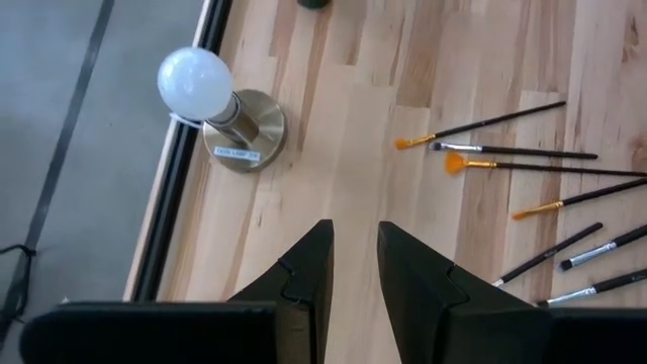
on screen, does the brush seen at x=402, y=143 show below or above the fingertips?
above
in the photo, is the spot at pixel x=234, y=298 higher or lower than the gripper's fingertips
lower
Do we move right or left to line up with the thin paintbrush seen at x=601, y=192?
right
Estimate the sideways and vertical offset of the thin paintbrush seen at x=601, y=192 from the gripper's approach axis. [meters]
0.25 to the right, then 0.05 down
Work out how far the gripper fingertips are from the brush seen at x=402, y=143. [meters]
0.26
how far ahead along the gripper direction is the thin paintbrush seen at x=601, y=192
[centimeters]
19
